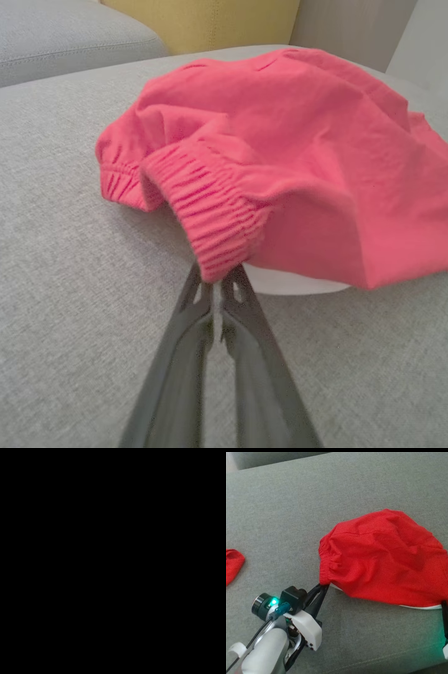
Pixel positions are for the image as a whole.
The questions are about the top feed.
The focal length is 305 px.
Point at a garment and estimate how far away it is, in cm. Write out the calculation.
Pixel: (315, 155)
Edge pixels: (165, 74), (412, 278)
Span in pixels = √((412 − 165)² + (278 − 74)²) = 320 px
Actual span ≈ 16.2 cm
Distance = focal length × actual span ÷ span in pixels = 305 × 16.2 ÷ 320 = 15.4 cm
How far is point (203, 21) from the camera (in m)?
0.602
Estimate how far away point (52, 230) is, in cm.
15.1
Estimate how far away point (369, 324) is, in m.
0.148
